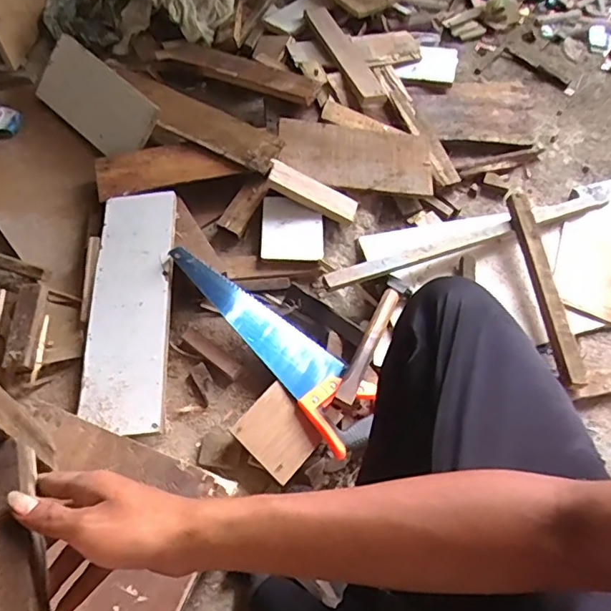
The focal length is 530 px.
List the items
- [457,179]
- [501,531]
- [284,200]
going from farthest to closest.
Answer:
[457,179] > [284,200] > [501,531]

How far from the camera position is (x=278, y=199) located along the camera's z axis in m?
0.904

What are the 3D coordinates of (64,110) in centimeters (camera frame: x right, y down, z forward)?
(-47.0, -38.1, 102.7)

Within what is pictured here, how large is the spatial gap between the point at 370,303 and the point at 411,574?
0.557 metres

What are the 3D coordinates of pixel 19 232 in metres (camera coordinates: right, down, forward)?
(-0.489, -0.125, 0.900)

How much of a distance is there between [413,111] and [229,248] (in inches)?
18.77

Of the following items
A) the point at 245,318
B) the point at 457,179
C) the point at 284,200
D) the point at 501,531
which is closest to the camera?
the point at 501,531

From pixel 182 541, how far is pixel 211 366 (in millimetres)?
452

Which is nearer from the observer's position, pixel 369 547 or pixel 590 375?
pixel 369 547

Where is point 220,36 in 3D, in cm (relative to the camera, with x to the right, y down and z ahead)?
(-18.1, -56.9, 111.4)

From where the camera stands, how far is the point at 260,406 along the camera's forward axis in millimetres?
736

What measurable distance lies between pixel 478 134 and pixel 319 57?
0.365m

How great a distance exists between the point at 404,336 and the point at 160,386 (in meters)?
0.361

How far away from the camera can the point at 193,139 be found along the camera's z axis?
953 millimetres

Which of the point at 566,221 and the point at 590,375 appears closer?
the point at 590,375

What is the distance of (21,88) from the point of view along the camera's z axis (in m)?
1.069

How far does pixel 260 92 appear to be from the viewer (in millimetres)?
1022

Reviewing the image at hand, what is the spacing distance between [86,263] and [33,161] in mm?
251

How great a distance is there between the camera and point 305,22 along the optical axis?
1.156 m

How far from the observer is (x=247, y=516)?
0.356 m

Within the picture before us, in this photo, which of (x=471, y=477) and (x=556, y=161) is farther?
(x=556, y=161)

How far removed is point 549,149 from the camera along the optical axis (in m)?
1.108

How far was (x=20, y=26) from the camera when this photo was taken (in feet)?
3.538
